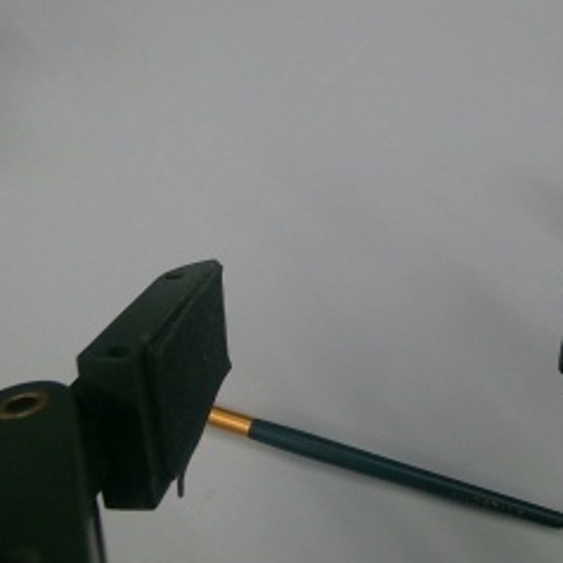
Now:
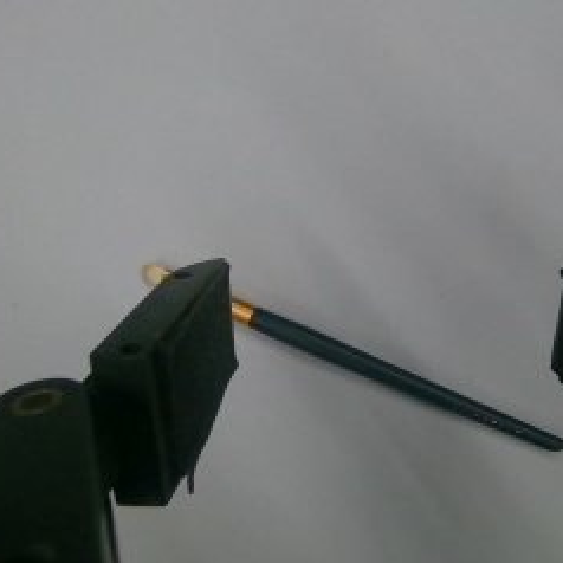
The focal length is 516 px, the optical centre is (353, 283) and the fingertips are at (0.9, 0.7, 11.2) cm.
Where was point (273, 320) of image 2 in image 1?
[271, 429]
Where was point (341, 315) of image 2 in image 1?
[338, 418]
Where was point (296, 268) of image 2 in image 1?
[292, 378]
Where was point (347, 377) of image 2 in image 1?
[346, 476]
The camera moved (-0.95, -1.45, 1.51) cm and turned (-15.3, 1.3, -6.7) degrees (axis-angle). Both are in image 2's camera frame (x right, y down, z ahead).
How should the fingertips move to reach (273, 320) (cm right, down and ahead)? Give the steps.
In image 1: (271, 429)
Lens distortion: small
With the camera's turn undone = (271, 429) rotated by (15.3, -1.3, 6.7) degrees = (254, 277)
Parallax in y = 277 − 320 = -43 px
Pixels from centre = 277 − 283 = -6 px
Depth = (focal length × move down − pixels from centre × move ahead) / parallax = (516 × (-1.45) − (-6) × 1.51) / (-43) = (-748.2 − (-9.06)) / (-43) = -739.14 / (-43) = 17.2 cm
Right of the camera = (x − centre x) × depth / focal length = (273 − 353) × 17.2 / 516 = -2.7 cm
Down from the camera = (y − centre y) × depth / focal length = (320 − 283) × 17.2 / 516 = 1.2 cm
From the fingertips = (right, down, depth) − fingertips = (-2.7, 1.2, 17.2) − (0.9, 0.7, 11.2) = (-3.6, 0.5, 6.0) cm
Between the fingers? no
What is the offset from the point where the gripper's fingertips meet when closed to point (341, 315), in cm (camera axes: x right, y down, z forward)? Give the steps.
In image 1: (338, 418)
Lens distortion: small
With the camera's turn undone = (338, 418) rotated by (15.3, -1.3, 6.7) degrees = (320, 274)
Parallax in y = 274 − 315 = -41 px
Pixels from centre = 274 − 283 = -9 px
Depth = (focal length × move down − pixels from centre × move ahead) / parallax = (516 × (-1.45) − (-9) × 1.51) / (-41) = (-748.2 − (-13.59)) / (-41) = -734.61 / (-41) = 17.9 cm
Right of the camera = (x − centre x) × depth / focal length = (341 − 353) × 17.9 / 516 = -0.4 cm
Down from the camera = (y − centre y) × depth / focal length = (315 − 283) × 17.9 / 516 = 1.1 cm
From the fingertips = (right, down, depth) − fingertips = (-0.4, 1.1, 17.9) − (0.9, 0.7, 11.2) = (-1.3, 0.4, 6.7) cm
Between the fingers? no
